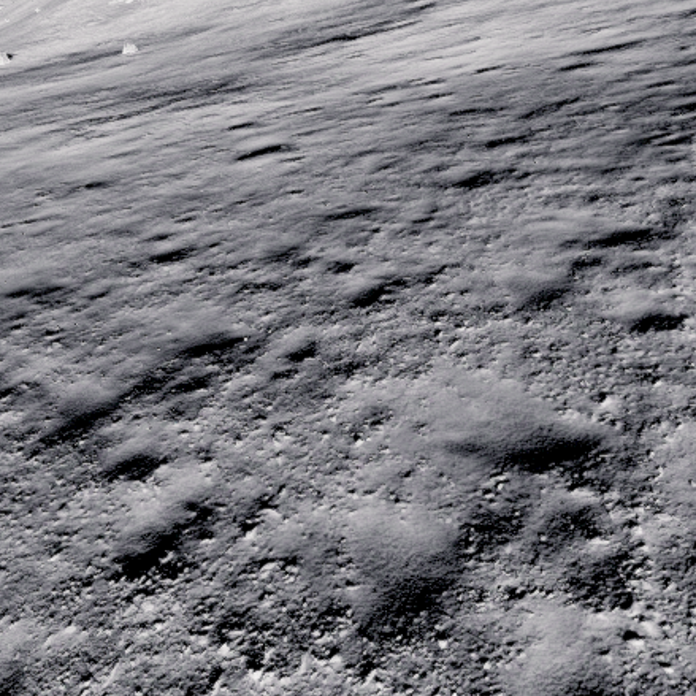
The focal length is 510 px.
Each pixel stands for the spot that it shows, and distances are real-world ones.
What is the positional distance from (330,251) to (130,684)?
6.16 meters

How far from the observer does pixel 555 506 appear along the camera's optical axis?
4.34 meters

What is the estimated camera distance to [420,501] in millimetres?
4495

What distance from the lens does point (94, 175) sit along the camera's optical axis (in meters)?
13.5

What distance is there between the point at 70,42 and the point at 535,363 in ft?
176

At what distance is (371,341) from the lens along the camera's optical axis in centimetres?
625

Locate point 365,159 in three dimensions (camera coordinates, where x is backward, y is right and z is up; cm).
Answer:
(-1144, 37, 436)

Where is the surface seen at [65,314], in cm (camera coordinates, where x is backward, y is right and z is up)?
(-768, -451, 54)

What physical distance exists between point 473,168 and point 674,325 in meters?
5.50

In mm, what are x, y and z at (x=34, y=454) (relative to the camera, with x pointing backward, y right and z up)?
(-5410, -3475, -1162)

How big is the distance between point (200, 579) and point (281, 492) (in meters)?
0.97

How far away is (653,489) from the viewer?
438 centimetres

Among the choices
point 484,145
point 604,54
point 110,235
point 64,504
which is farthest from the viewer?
point 604,54

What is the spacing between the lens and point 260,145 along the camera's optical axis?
13437 mm

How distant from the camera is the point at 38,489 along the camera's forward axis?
5.03 m

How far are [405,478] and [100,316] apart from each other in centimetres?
541

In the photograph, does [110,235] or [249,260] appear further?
[110,235]

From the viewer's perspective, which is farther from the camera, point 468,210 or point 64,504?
point 468,210

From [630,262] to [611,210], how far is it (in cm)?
158

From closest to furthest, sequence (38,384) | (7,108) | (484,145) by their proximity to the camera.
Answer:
(38,384)
(484,145)
(7,108)

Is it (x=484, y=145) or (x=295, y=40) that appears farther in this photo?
(x=295, y=40)

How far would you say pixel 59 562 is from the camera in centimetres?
438

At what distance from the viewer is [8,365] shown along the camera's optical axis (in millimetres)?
6787
